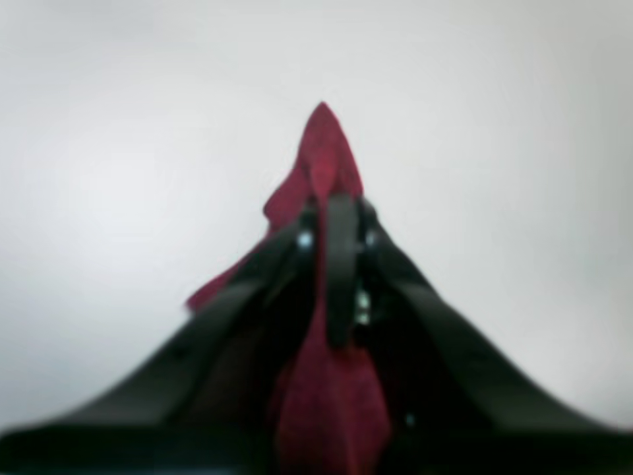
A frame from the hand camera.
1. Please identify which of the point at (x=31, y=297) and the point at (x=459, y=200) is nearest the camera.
The point at (x=31, y=297) is closest.
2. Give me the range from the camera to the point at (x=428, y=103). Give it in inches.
I'd estimate 6.7 inches.
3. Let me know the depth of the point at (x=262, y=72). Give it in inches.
Roughly 6.1 inches from the viewpoint.
